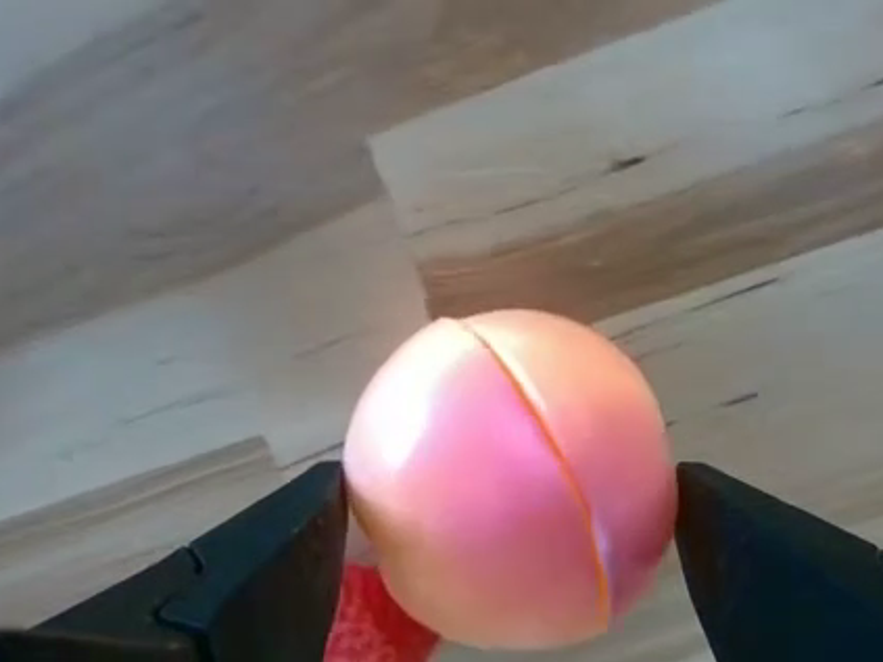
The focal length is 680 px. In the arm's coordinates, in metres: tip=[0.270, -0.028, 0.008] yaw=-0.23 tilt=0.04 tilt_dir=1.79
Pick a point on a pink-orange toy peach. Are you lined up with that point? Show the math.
Pink-orange toy peach: at (508, 506)
Going straight down, the gripper lands at: (525, 497)
Error right in the picture ≈ -0.004 m
Error up in the picture ≈ 0.007 m
Picture right, in the arm's axes = (cos(yaw), sin(yaw)) = (cos(-0.23), sin(-0.23)) = (0.974, -0.228)
Picture up, in the arm's axes = (-sin(yaw), cos(yaw)) = (0.228, 0.974)
Move = error right × picture right + error up × picture up = -0.004 × (0.974, -0.228) + 0.007 × (0.228, 0.974) = (-0.002, 0.008) m
Target = tip + move = (0.270, -0.028) + (-0.002, 0.008) = (0.268, -0.020) m
Length of the move = √((-0.002)² + 0.008²) = 0.008 m
Lined up (within 0.02 m)? 0.008 < 0.02, so yes
